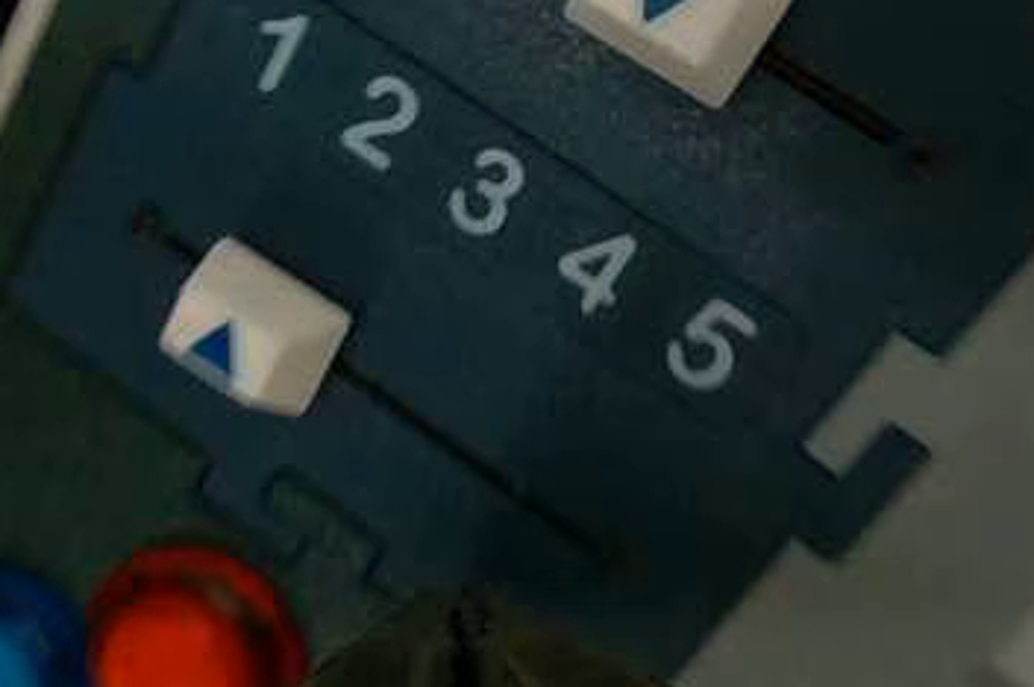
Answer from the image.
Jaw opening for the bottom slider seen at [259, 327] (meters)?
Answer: ~0.021 m
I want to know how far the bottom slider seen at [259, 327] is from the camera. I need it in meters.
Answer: ~0.142 m
